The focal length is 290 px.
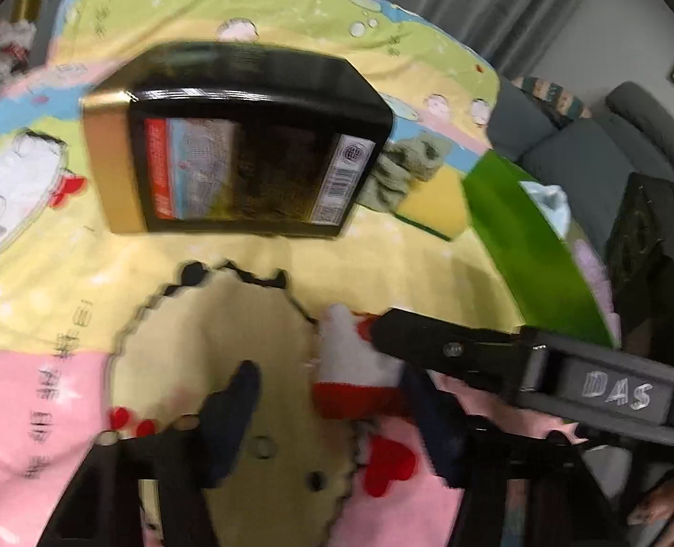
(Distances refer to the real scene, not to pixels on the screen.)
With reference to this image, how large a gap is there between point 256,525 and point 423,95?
2.261 ft

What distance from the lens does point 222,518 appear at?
3.11 inches

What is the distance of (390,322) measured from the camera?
0.111 meters

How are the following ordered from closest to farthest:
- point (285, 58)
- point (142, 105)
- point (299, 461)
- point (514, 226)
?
1. point (142, 105)
2. point (299, 461)
3. point (285, 58)
4. point (514, 226)

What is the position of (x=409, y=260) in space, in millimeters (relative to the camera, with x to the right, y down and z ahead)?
(54, -10, 215)

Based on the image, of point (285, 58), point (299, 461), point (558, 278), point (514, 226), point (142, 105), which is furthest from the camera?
point (514, 226)

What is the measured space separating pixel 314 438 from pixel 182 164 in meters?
0.139

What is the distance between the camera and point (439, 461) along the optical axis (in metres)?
0.068

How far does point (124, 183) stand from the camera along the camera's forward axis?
0.111 metres

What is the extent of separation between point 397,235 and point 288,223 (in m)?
0.097

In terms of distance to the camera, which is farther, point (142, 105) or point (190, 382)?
point (190, 382)

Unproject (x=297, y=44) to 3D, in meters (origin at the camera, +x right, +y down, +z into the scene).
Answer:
(-0.069, -0.417, 0.408)

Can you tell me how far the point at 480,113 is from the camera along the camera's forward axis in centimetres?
58.0

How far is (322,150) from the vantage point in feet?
0.419

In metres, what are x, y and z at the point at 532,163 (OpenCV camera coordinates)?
(0.583, -0.338, 0.685)

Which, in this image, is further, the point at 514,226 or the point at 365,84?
the point at 514,226

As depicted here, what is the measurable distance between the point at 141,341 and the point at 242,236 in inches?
3.38

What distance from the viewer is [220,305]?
14.0cm

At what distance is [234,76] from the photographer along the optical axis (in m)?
0.101

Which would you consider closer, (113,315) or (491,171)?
(113,315)

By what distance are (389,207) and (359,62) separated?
417mm

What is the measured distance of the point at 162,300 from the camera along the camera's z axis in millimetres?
129

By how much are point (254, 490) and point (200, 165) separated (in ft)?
0.474
